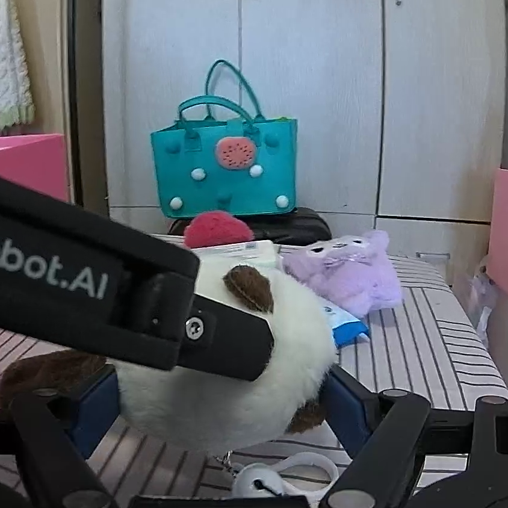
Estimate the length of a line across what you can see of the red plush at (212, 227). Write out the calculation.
Actual size ≈ 5.4 cm
Edge pixels: (184, 231), (246, 224)
Apparent size = √((246 - 184)² + (231 - 224)²) = 62 px
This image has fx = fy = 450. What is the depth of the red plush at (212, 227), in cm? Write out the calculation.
Depth = focal length · actual size / apparent size = 450 · 5.4 / 62 = 39.2 cm
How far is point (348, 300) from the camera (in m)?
0.27
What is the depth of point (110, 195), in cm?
115.7
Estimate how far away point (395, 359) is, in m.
0.25
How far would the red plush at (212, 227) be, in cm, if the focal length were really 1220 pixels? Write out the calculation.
Depth = focal length · actual size / apparent size = 1220 · 5.4 / 62 = 106.3 cm
